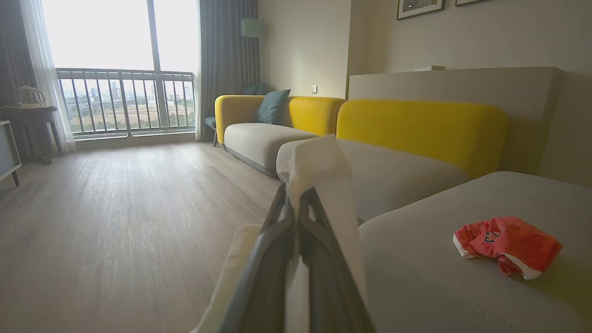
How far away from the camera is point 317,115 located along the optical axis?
223.3 centimetres

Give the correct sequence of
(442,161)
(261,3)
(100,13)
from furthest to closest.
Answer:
(261,3)
(100,13)
(442,161)

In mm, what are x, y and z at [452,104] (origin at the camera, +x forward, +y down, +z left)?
(1326, -345, -870)

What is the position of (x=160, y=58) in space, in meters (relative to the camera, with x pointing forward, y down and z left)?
(3.193, -1.408, 1.773)

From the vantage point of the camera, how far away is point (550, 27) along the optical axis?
1.241m

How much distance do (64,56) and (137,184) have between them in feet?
6.739

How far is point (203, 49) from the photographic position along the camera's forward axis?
320.5 centimetres

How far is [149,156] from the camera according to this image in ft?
8.520

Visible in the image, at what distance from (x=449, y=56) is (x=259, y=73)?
8.596 ft

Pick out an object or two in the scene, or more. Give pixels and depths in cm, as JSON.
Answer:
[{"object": "grey seat", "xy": [437, 278], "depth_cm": 50.4}, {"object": "yellow-backed sofa", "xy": [417, 131], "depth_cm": 147.5}]

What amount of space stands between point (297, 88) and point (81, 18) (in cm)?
253.5

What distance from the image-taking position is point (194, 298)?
86.7 cm

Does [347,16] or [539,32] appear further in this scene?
[347,16]

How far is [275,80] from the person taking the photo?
11.183 feet

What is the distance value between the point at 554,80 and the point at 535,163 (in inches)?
17.45

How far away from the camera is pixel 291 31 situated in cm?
292.4

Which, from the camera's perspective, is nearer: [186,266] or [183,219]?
[186,266]

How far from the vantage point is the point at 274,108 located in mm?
2609
